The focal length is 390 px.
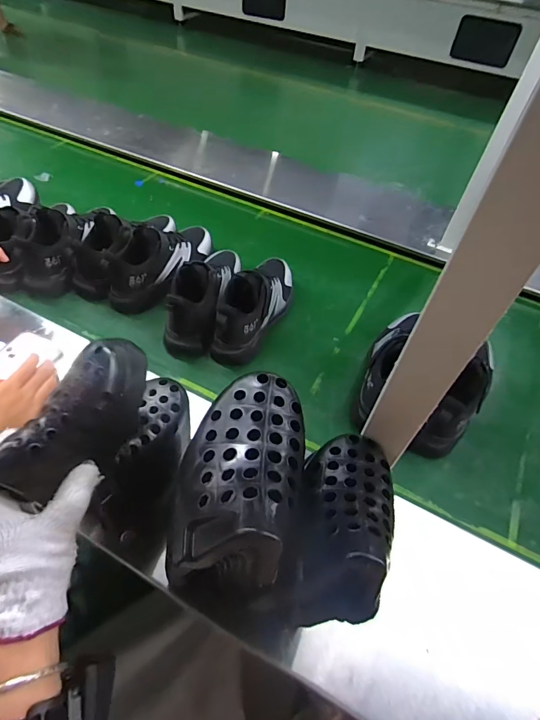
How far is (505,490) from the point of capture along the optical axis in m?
0.582

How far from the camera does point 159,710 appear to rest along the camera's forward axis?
0.741 m

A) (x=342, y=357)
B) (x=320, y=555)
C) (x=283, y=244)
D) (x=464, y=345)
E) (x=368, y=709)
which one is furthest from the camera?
(x=283, y=244)

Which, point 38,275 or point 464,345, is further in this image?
point 38,275

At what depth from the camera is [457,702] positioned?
1.315ft

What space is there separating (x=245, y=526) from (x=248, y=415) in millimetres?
89

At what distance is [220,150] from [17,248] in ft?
2.529

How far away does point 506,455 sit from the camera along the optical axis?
61.5 cm

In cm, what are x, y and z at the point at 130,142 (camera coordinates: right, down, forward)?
(-42.7, -66.5, 120.0)

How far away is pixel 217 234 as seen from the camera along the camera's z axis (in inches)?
38.37

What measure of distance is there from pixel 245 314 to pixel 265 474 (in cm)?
41.5

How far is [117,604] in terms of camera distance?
3.387ft

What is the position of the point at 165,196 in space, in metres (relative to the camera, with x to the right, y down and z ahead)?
(-0.274, -0.427, 1.029)

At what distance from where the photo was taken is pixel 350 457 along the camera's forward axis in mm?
335

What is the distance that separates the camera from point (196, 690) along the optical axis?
0.748m

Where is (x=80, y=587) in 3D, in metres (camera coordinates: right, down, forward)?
(-0.492, 0.588, 1.017)

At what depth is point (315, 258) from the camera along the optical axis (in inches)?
35.56

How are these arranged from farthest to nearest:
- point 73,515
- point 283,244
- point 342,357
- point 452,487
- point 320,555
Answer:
point 283,244, point 342,357, point 452,487, point 73,515, point 320,555

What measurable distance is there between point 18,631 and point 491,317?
0.394 meters

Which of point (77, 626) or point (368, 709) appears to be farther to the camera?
point (77, 626)

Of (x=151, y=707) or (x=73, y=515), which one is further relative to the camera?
(x=151, y=707)

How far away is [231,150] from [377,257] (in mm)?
691

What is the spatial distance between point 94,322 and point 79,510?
488 mm
